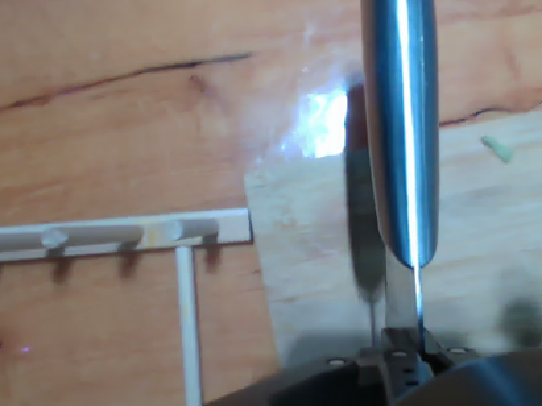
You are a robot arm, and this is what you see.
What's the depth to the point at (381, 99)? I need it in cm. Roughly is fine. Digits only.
18
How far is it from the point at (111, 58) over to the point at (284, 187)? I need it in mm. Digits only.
132
